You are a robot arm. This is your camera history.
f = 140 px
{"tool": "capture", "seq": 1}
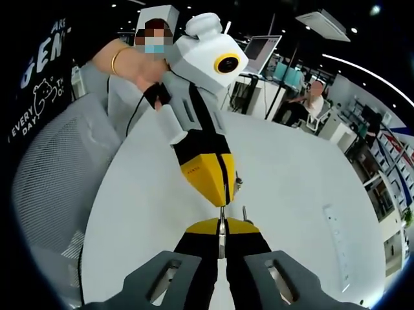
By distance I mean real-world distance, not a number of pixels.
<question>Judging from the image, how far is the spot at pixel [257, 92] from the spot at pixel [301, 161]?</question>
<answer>71 inches</answer>
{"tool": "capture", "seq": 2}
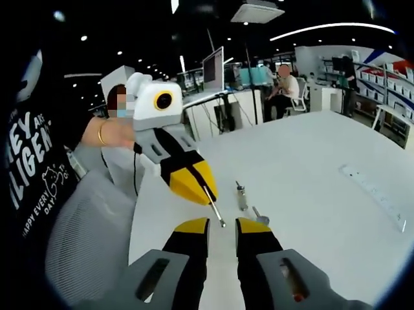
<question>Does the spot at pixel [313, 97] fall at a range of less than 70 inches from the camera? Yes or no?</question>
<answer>no</answer>
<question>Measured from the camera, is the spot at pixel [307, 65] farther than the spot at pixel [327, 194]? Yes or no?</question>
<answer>yes</answer>
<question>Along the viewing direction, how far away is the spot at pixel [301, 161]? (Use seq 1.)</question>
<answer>17 inches</answer>
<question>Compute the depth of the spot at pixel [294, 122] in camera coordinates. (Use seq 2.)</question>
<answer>23 inches</answer>
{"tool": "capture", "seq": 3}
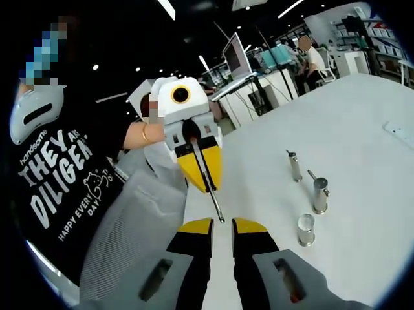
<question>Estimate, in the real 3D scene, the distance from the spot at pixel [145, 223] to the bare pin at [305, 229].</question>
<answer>13 inches</answer>
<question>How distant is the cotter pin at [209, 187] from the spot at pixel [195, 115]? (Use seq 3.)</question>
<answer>5 inches</answer>
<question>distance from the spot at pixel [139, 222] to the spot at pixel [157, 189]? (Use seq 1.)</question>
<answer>3 inches</answer>
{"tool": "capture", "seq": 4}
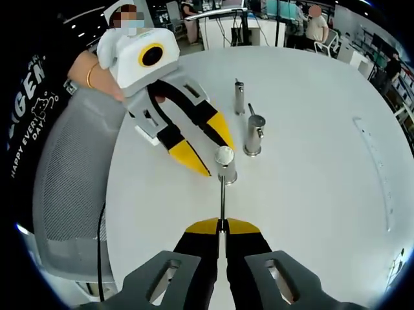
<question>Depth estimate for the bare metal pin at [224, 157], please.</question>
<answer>5 inches</answer>
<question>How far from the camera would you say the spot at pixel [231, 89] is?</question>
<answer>11 inches</answer>
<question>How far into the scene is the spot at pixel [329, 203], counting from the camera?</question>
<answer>6 inches</answer>
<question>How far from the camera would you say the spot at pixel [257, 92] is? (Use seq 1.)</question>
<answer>74 inches</answer>
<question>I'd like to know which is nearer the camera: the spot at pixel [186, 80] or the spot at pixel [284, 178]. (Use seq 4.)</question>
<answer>the spot at pixel [186, 80]</answer>
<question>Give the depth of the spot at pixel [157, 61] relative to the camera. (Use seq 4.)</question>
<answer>4 inches</answer>
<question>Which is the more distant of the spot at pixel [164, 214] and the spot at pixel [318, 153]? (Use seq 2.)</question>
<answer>the spot at pixel [318, 153]</answer>
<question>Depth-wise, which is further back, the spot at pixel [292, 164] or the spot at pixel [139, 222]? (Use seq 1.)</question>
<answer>the spot at pixel [292, 164]</answer>
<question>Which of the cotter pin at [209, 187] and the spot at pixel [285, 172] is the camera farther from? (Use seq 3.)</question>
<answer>the spot at pixel [285, 172]</answer>
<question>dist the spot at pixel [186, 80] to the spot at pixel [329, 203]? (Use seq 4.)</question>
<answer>10 inches</answer>
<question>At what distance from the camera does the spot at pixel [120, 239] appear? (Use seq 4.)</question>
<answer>6 inches</answer>
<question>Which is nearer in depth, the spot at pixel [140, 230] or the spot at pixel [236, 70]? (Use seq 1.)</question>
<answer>the spot at pixel [236, 70]</answer>
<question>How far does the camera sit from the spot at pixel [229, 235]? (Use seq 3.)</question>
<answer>9 inches</answer>
